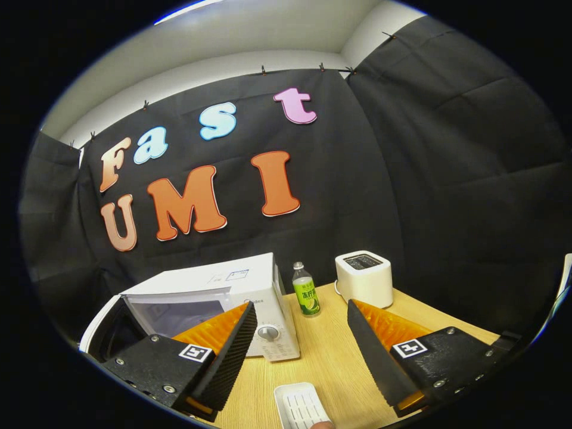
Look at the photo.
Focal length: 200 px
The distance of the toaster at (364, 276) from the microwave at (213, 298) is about 38 centimeters.
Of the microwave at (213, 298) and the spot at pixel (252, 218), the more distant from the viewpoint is the spot at pixel (252, 218).
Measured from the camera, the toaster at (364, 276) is 45 centimeters away.
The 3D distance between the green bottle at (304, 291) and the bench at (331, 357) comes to 25 centimeters.
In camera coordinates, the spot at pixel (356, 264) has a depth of 53 centimeters.
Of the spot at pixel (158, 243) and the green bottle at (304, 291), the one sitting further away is the spot at pixel (158, 243).
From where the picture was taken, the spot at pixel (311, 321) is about 50 centimeters away.
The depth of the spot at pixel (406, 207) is 85 centimeters.
